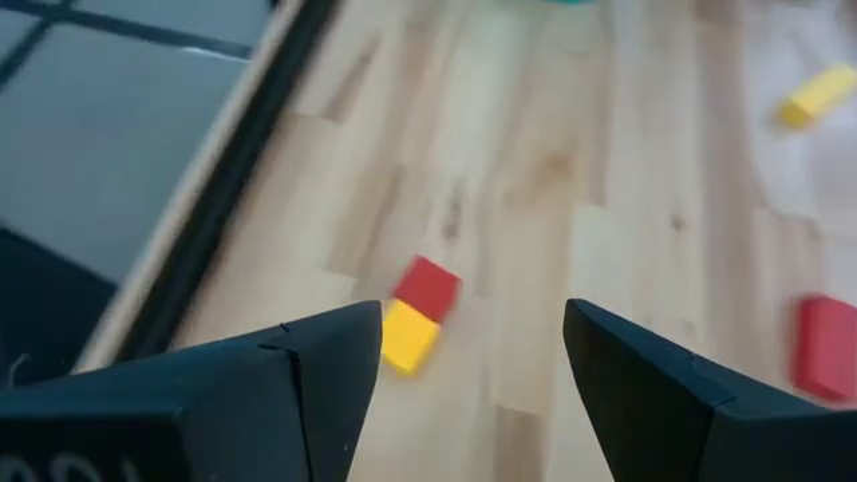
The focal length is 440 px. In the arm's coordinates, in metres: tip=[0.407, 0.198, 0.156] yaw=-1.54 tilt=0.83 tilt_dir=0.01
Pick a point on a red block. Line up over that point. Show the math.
Red block: at (824, 346)
Where the gripper would land: (443, 405)
Offset right in the picture ~ 0.229 m
Offset up in the picture ~ 0.033 m
Picture right, in the arm's axes = (cos(yaw), sin(yaw)) = (cos(-1.54), sin(-1.54)) = (0.031, -1.000)
Picture up, in the arm's axes = (-sin(yaw), cos(yaw)) = (1.000, 0.031)
Move = offset right * picture right + offset up * picture up = 0.229 * (0.031, -1.000) + 0.033 * (1.000, 0.031) = (0.040, -0.228) m
New position = tip + move = (0.407, 0.198) + (0.040, -0.228) = (0.447, -0.030) m
Length of the move = sqrt(0.040**2 + (-0.228)**2) = 0.231 m
Already lined up (within 0.02 m)? 0.231 >= 0.02, so no
